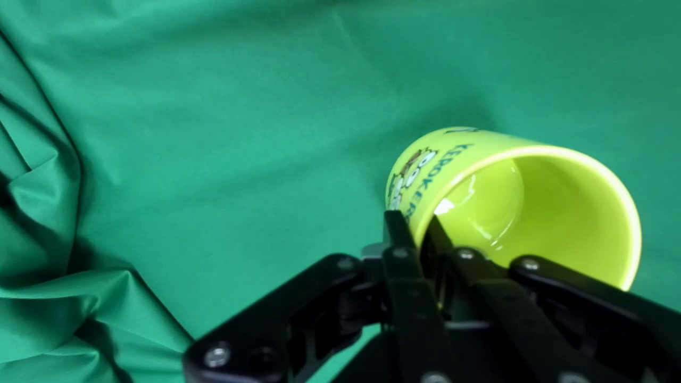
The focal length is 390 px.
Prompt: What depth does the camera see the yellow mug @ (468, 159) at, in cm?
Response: About 14.9cm.

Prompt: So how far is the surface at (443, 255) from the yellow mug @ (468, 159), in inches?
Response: About 1.6in.

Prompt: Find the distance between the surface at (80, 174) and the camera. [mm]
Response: About 264mm.

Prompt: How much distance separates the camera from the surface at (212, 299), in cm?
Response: About 27.4cm.

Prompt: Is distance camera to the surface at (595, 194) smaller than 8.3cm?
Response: No.

